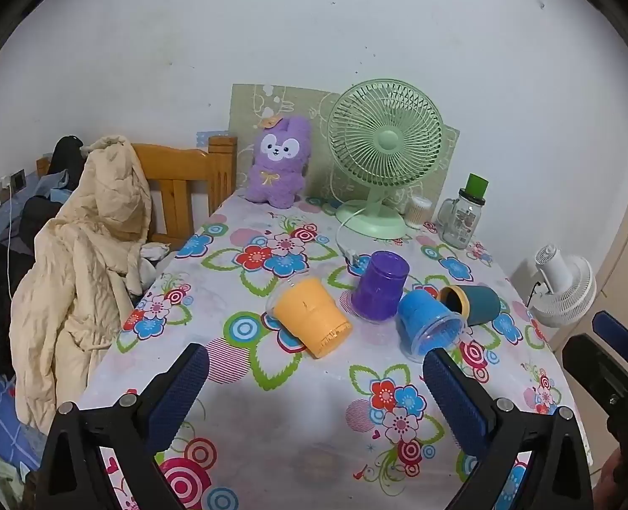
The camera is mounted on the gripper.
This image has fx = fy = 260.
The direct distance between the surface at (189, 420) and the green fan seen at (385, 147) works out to 0.469 m.
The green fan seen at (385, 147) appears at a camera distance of 0.403 m.
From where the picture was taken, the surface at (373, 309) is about 0.322 m away.
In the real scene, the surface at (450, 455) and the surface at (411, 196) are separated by 0.599 m, point to point.
